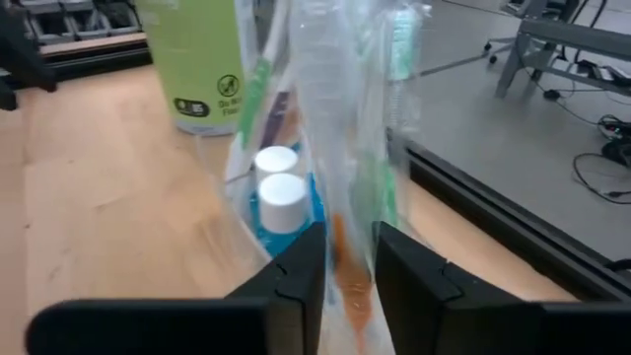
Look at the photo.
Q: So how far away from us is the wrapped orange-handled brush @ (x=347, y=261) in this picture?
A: 11.3 centimeters
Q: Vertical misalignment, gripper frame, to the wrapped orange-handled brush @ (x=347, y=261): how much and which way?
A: 1.2 centimeters down
